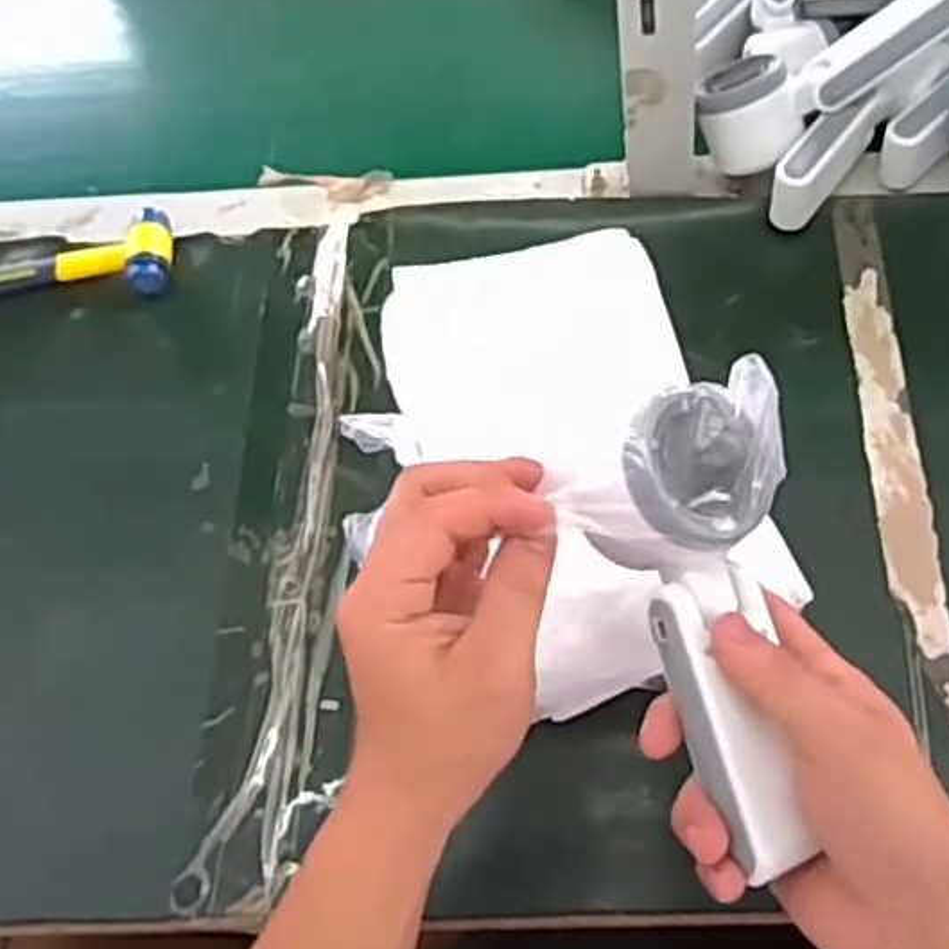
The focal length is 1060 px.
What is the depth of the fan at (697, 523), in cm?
37.3
